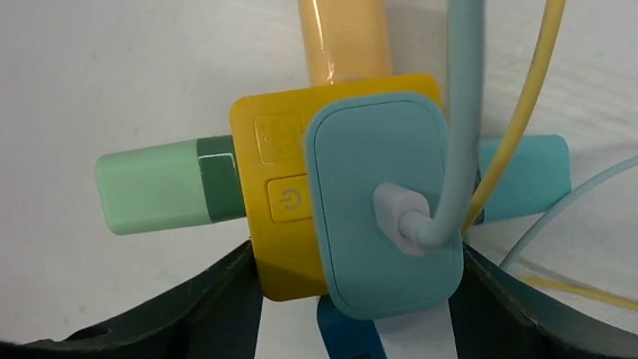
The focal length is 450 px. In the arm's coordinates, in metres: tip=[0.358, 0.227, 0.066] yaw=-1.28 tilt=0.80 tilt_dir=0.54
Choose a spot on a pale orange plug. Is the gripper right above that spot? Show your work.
Pale orange plug: at (341, 16)
Spot straight below the gripper: (357, 251)
Offset right in the picture ≈ -0.002 m
Offset up in the picture ≈ 0.074 m
Picture right, in the arm's axes = (cos(yaw), sin(yaw)) = (cos(-1.28), sin(-1.28)) = (0.287, -0.958)
Picture up, in the arm's axes = (-sin(yaw), cos(yaw)) = (0.958, 0.287)
Move = offset right × picture right + offset up × picture up = -0.002 × (0.287, -0.958) + 0.074 × (0.958, 0.287) = (0.070, 0.023) m
Target = tip + move = (0.358, 0.227) + (0.070, 0.023) = (0.428, 0.250) m
Distance to move = √(0.070² + 0.023²) = 0.074 m
Lined up (within 0.02 m)? 0.074 ≥ 0.02, so no
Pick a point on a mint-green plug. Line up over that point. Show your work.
Mint-green plug: at (159, 191)
Spot straight below the gripper: (357, 251)
Offset right in the picture ≈ -0.056 m
Offset up in the picture ≈ 0.021 m
Picture right, in the arm's axes = (cos(yaw), sin(yaw)) = (cos(-1.28), sin(-1.28)) = (0.287, -0.958)
Picture up, in the arm's axes = (-sin(yaw), cos(yaw)) = (0.958, 0.287)
Move = offset right × picture right + offset up × picture up = -0.056 × (0.287, -0.958) + 0.021 × (0.958, 0.287) = (0.004, 0.060) m
Target = tip + move = (0.358, 0.227) + (0.004, 0.060) = (0.362, 0.287) m
Distance to move = √(0.004² + 0.060²) = 0.060 m
Already lined up (within 0.02 m)? 0.060 ≥ 0.02, so no
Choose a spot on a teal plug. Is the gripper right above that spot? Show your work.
Teal plug: at (381, 202)
Spot straight below the gripper: (357, 251)
Offset right in the picture ≈ 0.016 m
Offset up in the picture ≈ 0.021 m
Picture right, in the arm's axes = (cos(yaw), sin(yaw)) = (cos(-1.28), sin(-1.28)) = (0.287, -0.958)
Picture up, in the arm's axes = (-sin(yaw), cos(yaw)) = (0.958, 0.287)
Move = offset right × picture right + offset up × picture up = 0.016 × (0.287, -0.958) + 0.021 × (0.958, 0.287) = (0.025, -0.009) m
Target = tip + move = (0.358, 0.227) + (0.025, -0.009) = (0.383, 0.218) m
Distance to move = √(0.025² + (-0.009)²) = 0.027 m
Lined up (within 0.02 m)? 0.027 ≥ 0.02, so no
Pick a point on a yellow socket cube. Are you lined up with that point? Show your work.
Yellow socket cube: at (282, 202)
Spot straight below the gripper: (357, 251)
Offset right in the picture ≈ -0.014 m
Offset up in the picture ≈ 0.019 m
Picture right, in the arm's axes = (cos(yaw), sin(yaw)) = (cos(-1.28), sin(-1.28)) = (0.287, -0.958)
Picture up, in the arm's axes = (-sin(yaw), cos(yaw)) = (0.958, 0.287)
Move = offset right × picture right + offset up × picture up = -0.014 × (0.287, -0.958) + 0.019 × (0.958, 0.287) = (0.014, 0.019) m
Target = tip + move = (0.358, 0.227) + (0.014, 0.019) = (0.372, 0.246) m
Distance to move = √(0.014² + 0.019²) = 0.024 m
Lined up (within 0.02 m)? 0.024 ≥ 0.02, so no
